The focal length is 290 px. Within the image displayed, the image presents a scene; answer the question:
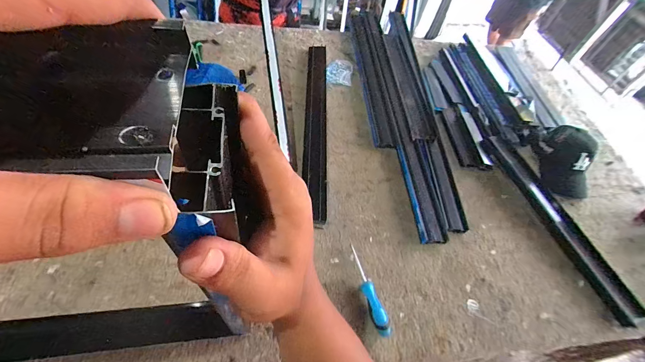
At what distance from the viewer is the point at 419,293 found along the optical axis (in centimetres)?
67.7

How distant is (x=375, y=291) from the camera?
0.650m

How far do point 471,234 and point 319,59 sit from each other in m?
0.773

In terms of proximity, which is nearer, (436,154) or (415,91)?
(436,154)

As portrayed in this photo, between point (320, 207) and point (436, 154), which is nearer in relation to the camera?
point (320, 207)

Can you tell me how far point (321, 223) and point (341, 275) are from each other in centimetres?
13.3

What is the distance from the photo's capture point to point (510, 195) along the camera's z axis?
2.678 ft

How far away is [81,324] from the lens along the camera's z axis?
568 millimetres

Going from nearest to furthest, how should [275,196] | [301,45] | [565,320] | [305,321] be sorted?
[275,196] < [305,321] < [565,320] < [301,45]

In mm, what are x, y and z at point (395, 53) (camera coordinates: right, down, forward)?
(290, -510, 1161)

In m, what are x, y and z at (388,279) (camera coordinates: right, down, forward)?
(0.155, 0.233, 0.685)

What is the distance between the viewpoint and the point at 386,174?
860 mm

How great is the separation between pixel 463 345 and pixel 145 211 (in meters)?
0.742

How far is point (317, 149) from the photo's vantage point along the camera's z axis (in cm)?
84.2

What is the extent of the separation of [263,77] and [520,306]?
100.0cm

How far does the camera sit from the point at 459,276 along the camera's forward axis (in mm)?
714

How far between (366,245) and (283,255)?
583 mm

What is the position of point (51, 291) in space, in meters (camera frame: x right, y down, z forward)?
(-0.536, 0.220, 0.577)

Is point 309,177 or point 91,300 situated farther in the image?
point 309,177

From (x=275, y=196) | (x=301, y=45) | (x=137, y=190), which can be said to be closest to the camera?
(x=137, y=190)

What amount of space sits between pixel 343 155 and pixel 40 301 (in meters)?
0.755

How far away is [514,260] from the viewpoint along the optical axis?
0.753 meters

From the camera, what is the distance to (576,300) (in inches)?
28.11
